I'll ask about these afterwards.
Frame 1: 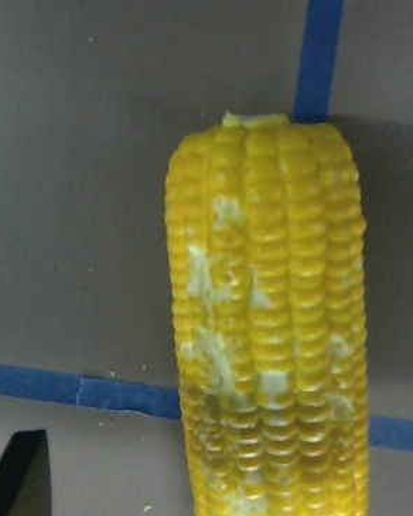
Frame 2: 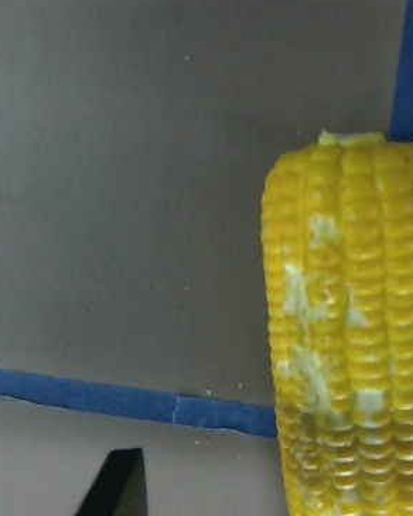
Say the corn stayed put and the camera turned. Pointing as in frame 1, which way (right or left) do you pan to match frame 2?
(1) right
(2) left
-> (2)
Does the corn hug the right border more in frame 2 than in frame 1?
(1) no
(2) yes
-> (2)
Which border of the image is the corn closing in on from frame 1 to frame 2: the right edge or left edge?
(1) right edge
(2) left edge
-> (1)
